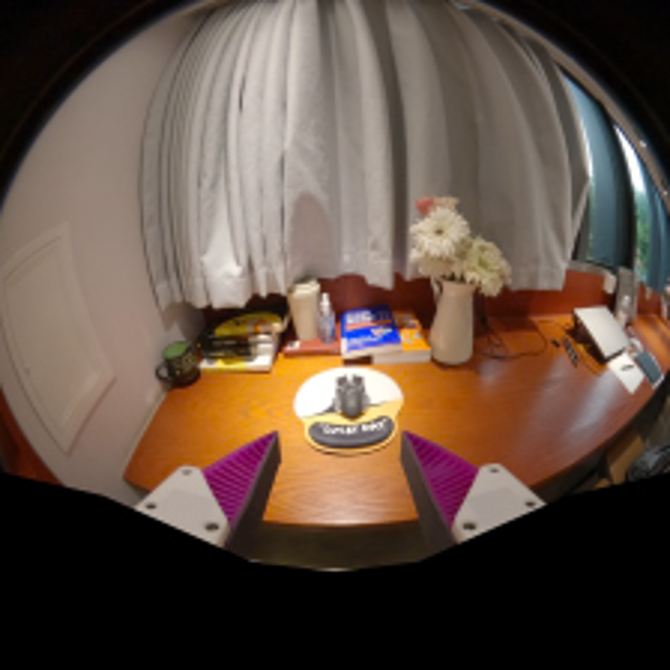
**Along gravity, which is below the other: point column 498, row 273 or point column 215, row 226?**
Point column 498, row 273.

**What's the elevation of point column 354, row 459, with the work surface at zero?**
Roughly 0.0 cm.

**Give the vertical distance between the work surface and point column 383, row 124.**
Roughly 57.4 cm.

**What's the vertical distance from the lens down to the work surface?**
Roughly 41.2 cm.

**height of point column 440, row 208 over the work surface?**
Roughly 37.7 cm.

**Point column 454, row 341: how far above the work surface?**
Roughly 6.6 cm.

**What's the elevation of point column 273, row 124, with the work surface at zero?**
Roughly 59.2 cm.

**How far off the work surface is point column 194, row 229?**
Roughly 38.3 cm.

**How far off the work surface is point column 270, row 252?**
Roughly 29.2 cm.

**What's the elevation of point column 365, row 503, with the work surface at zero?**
Roughly 0.0 cm.

